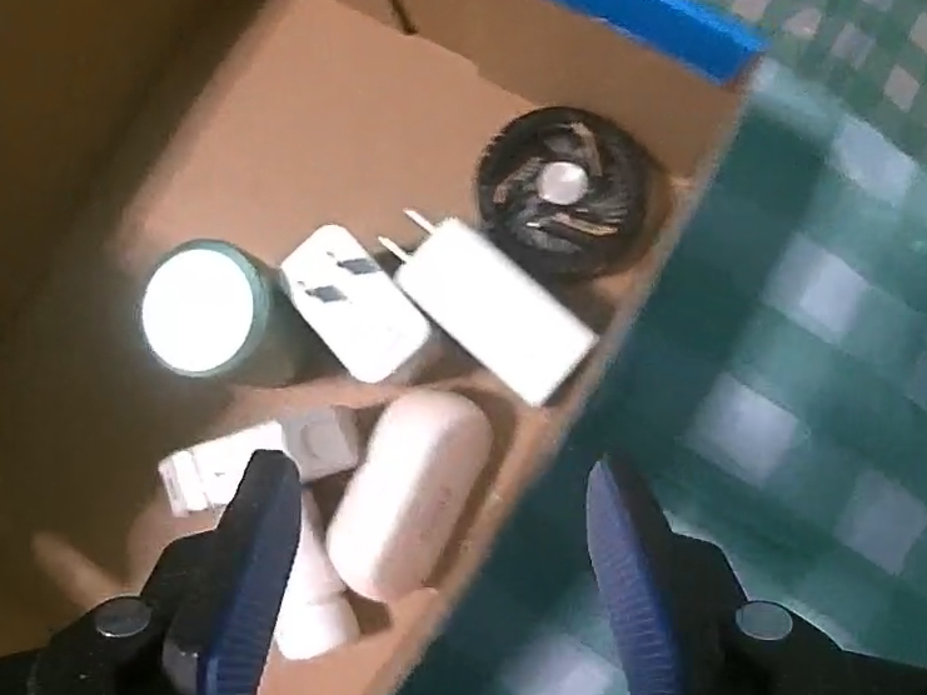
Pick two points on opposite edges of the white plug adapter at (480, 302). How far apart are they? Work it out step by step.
Physical size ~ 2.9 cm
Endpoints: (451, 336), (515, 264)
Apparent size = sqrt((515 - 451)**2 + (336 - 264)**2) = 96 px
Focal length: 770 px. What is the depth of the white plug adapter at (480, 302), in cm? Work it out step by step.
Depth = focal length * physical size / apparent size = 770 * 2.9 / 96 = 23.3 cm
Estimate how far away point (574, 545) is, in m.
0.260
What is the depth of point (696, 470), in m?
0.258
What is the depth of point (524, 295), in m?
0.227
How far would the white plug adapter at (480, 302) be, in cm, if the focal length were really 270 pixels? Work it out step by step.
Depth = focal length * physical size / apparent size = 270 * 2.9 / 96 = 8.2 cm
